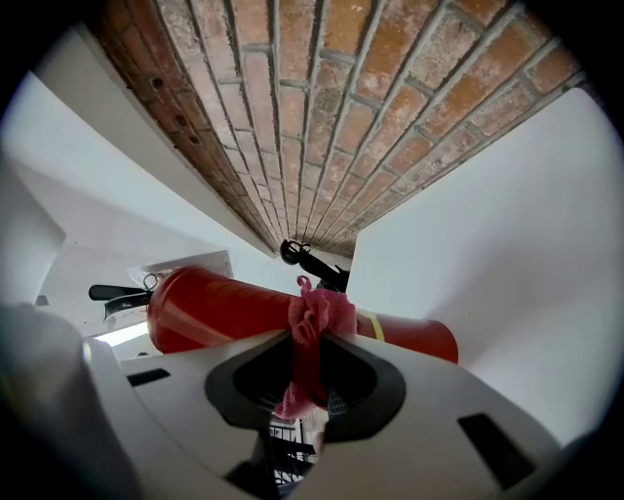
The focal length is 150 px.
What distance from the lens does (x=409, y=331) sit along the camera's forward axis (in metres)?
0.149

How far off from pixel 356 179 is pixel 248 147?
29.8 cm

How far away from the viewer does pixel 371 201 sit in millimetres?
431

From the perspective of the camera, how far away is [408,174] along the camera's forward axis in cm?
27.4

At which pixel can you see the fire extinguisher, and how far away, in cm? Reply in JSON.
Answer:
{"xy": [214, 308], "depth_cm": 12.2}

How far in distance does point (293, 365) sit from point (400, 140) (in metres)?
0.363

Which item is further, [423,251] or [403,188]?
[403,188]

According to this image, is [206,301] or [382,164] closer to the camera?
[206,301]

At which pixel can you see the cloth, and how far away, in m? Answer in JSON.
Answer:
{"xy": [312, 322], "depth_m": 0.101}

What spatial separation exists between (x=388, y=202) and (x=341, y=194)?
0.148 meters

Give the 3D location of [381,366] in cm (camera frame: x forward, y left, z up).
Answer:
(5.5, -3.4, -5.1)

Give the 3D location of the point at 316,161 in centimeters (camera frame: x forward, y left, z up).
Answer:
(33.0, -2.1, 23.9)

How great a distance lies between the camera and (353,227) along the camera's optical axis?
0.670 meters

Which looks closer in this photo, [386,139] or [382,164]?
[386,139]

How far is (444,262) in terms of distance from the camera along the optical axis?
0.212 meters

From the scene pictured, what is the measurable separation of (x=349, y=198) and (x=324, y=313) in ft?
1.442

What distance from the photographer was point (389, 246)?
0.407m

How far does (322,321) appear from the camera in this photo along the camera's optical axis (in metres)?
0.102

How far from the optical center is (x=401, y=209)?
37.9 centimetres
